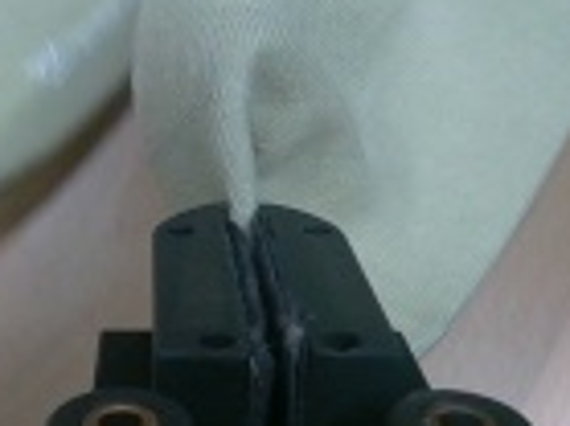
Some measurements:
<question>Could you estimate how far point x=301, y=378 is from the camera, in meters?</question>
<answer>~0.082 m</answer>
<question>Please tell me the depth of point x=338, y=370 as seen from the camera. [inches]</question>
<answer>~3.2 in</answer>
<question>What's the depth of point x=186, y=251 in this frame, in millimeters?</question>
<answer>~101 mm</answer>
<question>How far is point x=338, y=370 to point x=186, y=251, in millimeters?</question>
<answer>~27 mm</answer>
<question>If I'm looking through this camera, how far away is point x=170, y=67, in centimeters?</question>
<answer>~12.7 cm</answer>
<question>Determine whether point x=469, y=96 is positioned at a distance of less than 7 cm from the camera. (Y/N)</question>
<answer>N</answer>
